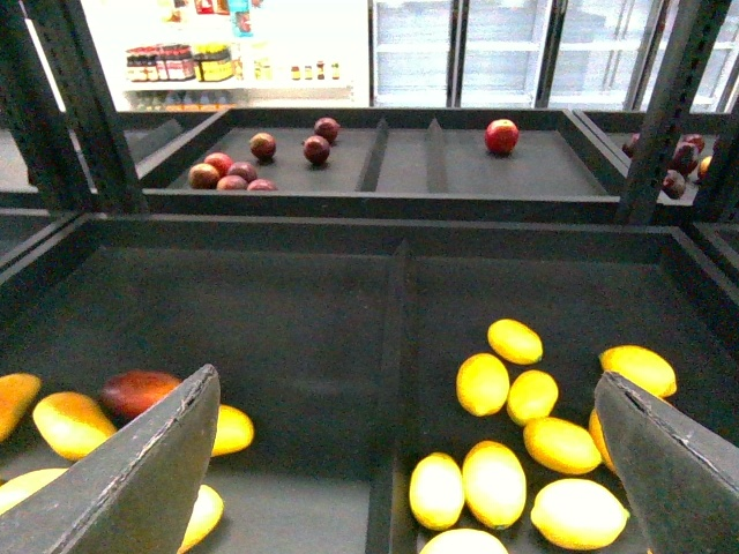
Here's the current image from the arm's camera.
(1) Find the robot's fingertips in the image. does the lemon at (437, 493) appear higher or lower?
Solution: lower
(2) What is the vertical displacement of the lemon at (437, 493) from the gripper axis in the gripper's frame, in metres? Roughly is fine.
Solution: down: 0.35
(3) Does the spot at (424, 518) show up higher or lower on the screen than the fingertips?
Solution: lower
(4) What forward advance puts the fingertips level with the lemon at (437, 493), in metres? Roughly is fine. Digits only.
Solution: 0.22
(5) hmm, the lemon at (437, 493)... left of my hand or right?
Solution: right
